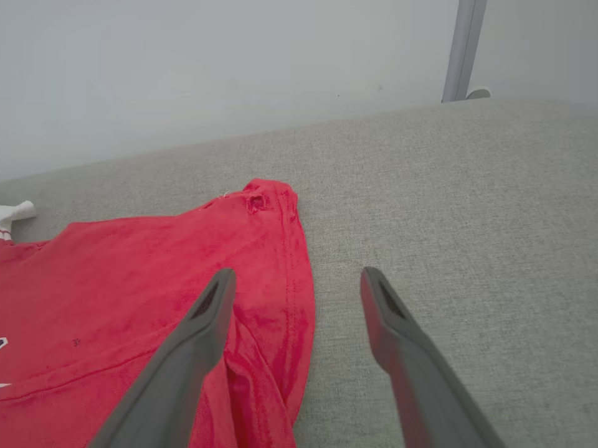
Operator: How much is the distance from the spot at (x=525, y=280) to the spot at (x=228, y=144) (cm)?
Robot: Approx. 30.8 cm
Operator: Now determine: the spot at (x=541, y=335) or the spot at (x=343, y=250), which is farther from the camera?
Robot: The spot at (x=343, y=250)
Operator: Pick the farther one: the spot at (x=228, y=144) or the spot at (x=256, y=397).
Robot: The spot at (x=228, y=144)
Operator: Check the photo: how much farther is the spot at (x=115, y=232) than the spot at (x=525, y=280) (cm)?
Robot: Approx. 5.6 cm
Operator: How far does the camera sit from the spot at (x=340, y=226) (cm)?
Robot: Approx. 24.0 cm
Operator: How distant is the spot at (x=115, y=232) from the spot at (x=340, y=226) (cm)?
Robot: Approx. 18.6 cm
